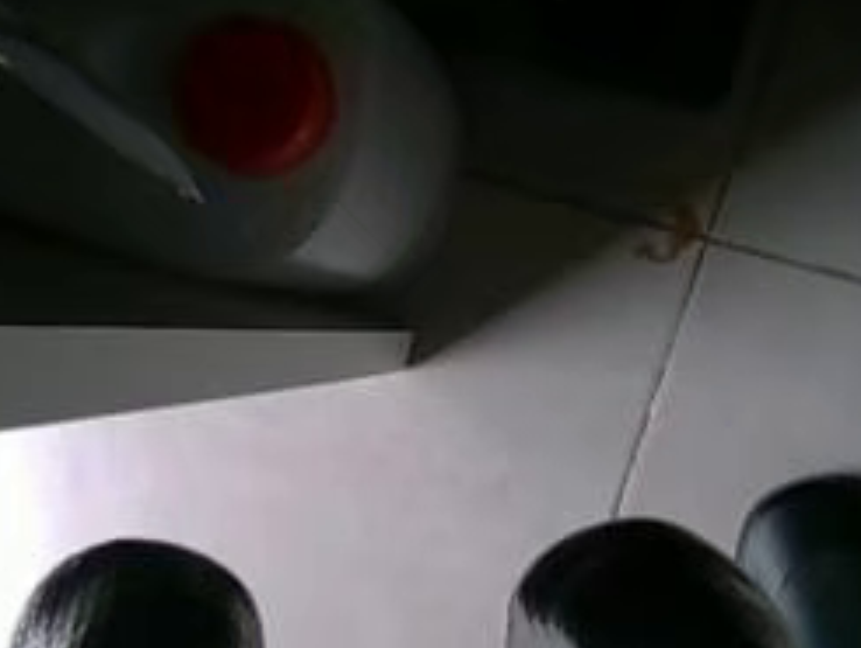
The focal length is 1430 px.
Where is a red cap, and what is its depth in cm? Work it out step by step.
Pixel: (257, 92)
Endpoints: (176, 98), (334, 98)
Size in pixels = 334 − 176 = 158 px
Physical size ≈ 4.3 cm
Depth = focal length × physical size / size in pixels = 1430 × 4.3 / 158 = 38.9 cm
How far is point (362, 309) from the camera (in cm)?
56.9
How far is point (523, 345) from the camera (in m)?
0.620
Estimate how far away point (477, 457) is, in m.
0.632
